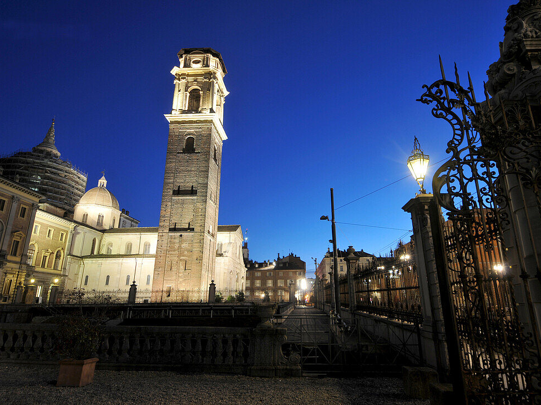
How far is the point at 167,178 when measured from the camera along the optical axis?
140 feet

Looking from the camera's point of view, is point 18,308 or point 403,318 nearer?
point 403,318

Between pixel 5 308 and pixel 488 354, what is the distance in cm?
3514

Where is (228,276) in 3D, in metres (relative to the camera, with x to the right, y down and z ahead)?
(-7.00, 12.53, 51.82)

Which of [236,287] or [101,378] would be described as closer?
[101,378]

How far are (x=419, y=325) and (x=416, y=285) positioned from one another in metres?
1.16

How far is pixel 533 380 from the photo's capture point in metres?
4.63

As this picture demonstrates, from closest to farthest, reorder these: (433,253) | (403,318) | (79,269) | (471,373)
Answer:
(471,373) < (433,253) < (403,318) < (79,269)

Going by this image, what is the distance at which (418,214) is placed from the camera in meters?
7.76

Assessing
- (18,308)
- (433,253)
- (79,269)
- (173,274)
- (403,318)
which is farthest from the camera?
(79,269)

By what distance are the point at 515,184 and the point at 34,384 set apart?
9.97 meters

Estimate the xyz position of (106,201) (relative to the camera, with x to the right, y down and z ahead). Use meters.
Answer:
(-33.09, -0.12, 62.97)

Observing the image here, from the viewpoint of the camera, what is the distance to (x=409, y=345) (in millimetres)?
8665

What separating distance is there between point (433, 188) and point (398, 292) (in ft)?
25.6

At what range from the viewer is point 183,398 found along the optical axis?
6.00m

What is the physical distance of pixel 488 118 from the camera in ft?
13.8

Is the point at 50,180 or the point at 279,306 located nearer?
the point at 279,306

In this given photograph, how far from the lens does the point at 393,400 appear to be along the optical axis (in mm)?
6015

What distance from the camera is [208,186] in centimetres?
4210

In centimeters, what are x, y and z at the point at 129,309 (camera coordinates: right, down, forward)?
(-1115, 849, 2450)

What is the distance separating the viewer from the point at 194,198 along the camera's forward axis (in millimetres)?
41317

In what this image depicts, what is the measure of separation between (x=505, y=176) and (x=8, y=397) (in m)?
9.65

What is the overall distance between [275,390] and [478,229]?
201 inches
